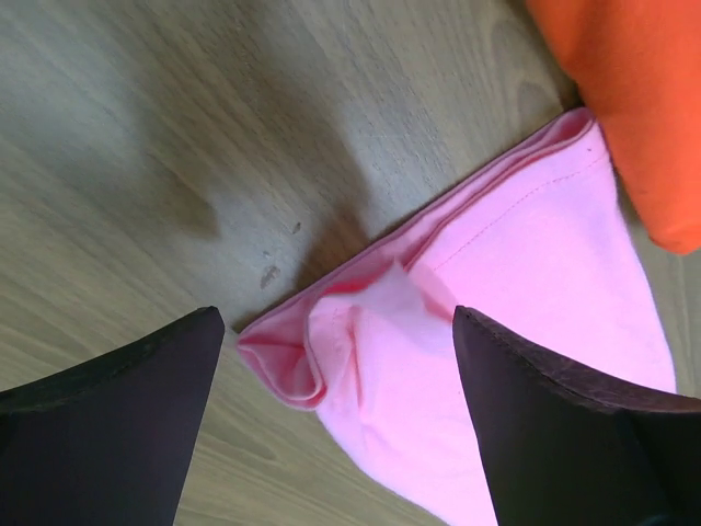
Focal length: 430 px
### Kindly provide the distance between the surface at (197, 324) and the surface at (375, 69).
10.6 centimetres.

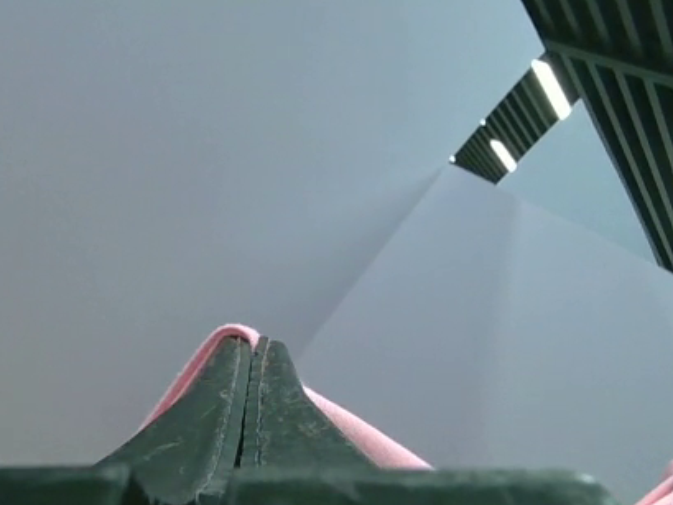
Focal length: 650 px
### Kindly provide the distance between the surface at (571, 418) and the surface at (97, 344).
80.0 centimetres.

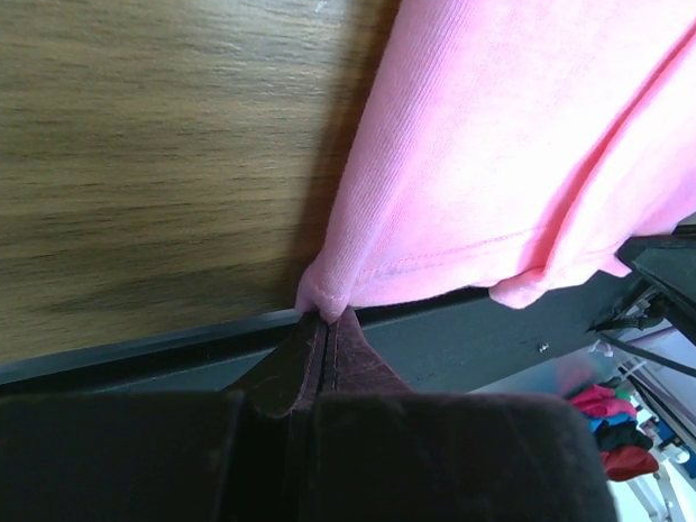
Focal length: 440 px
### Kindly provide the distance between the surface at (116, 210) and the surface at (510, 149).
9.6 centimetres.

